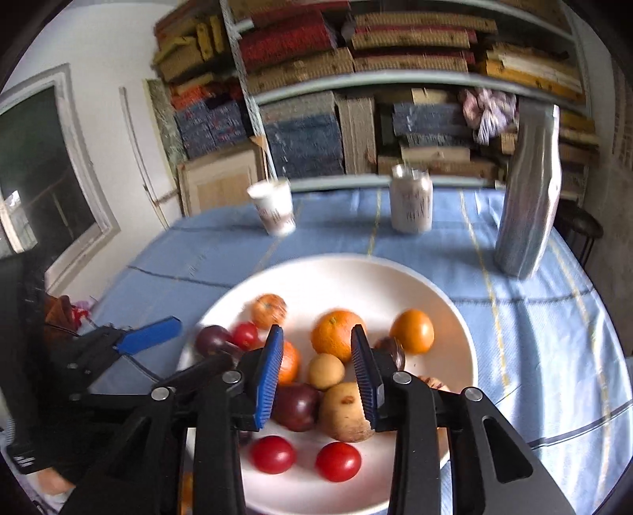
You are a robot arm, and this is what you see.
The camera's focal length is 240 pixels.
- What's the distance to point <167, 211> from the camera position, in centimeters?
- 133.3 centimeters
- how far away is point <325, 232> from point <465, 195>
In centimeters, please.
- 27.5 centimeters
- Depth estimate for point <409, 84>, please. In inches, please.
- 34.1 inches
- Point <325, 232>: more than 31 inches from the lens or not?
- No
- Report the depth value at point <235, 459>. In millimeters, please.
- 45 millimeters
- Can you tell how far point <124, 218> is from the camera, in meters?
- 1.046 meters
